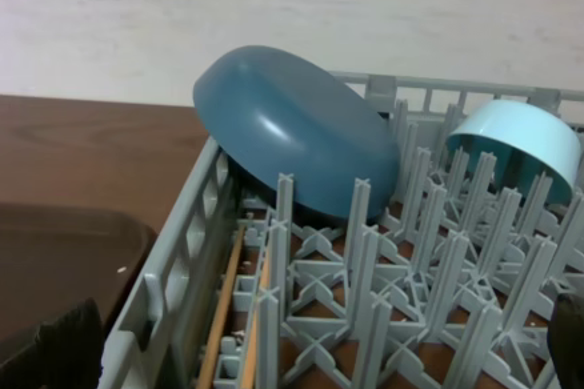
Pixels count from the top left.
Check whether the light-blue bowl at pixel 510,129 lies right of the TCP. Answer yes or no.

Yes.

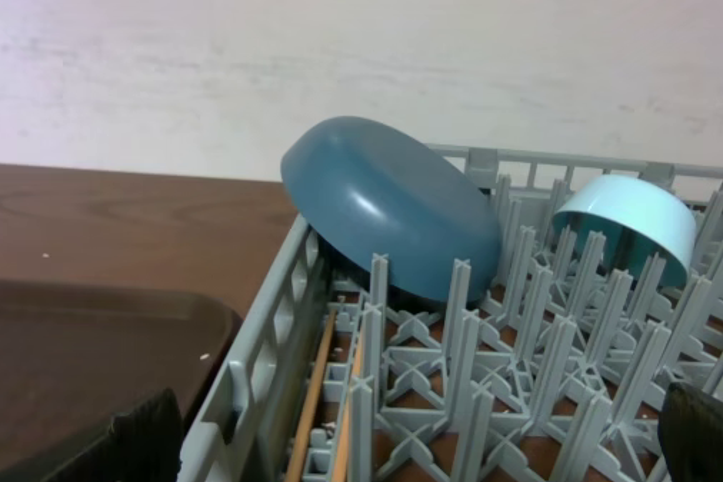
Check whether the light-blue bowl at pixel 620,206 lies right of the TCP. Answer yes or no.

Yes.

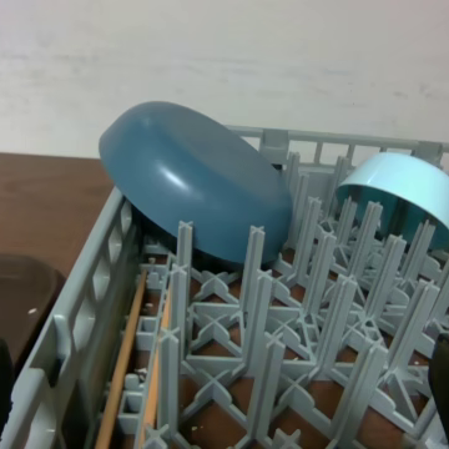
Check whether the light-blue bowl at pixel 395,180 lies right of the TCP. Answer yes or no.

Yes.

